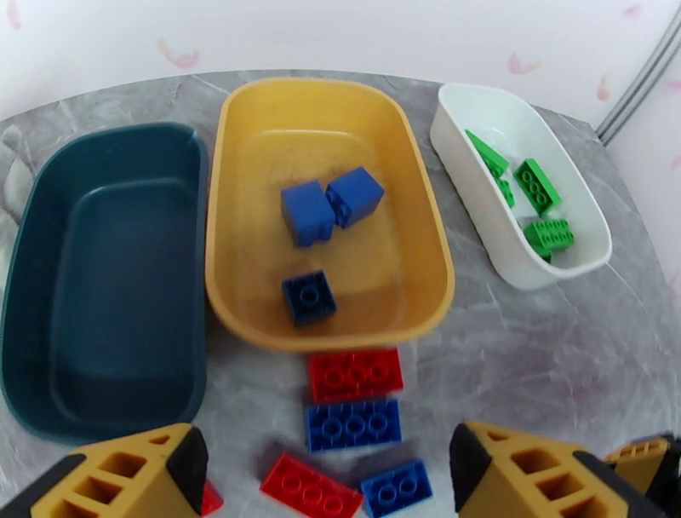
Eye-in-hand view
less depth (the white tray at pixel column 477, row 197 vs the dark teal tray at pixel column 102, row 281): The dark teal tray
which farther pixel column 371, row 125 vs the yellow tray at pixel column 426, row 247: Pixel column 371, row 125
Euclidean the yellow tray at pixel column 426, row 247–the white tray at pixel column 477, row 197: 10cm
3D distance between pixel column 405, row 378 and the dark teal tray at pixel column 102, row 281: 26cm
measured distance pixel column 371, row 125 to pixel column 591, row 417: 39cm
